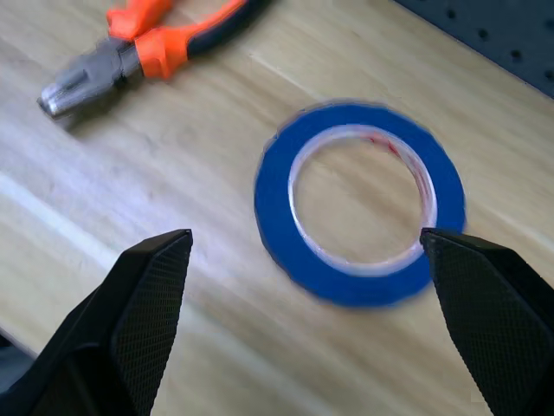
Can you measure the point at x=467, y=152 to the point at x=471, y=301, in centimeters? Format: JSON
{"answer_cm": 16.7}

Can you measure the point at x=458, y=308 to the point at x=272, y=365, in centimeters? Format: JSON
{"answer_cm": 11.1}

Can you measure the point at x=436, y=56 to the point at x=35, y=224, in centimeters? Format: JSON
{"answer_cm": 26.6}

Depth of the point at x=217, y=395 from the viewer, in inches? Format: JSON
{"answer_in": 6.4}

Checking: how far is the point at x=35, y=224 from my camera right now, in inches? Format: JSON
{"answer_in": 6.7}

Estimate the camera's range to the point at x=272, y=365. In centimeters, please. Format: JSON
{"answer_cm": 16.8}

